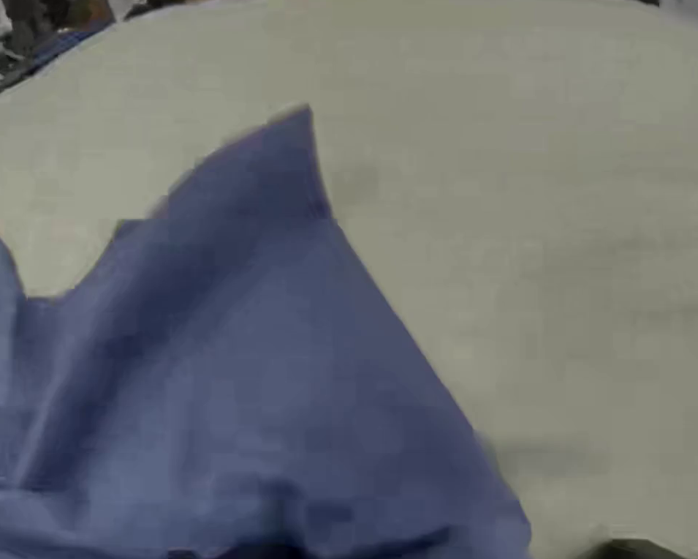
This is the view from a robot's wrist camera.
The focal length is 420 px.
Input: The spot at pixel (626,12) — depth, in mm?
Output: 365 millimeters
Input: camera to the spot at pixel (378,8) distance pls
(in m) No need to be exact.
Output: 0.39 meters
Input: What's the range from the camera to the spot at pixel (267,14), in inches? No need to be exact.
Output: 18 inches
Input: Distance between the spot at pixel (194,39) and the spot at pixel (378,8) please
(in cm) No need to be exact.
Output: 22 centimeters
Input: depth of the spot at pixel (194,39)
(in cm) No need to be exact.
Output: 44 centimeters
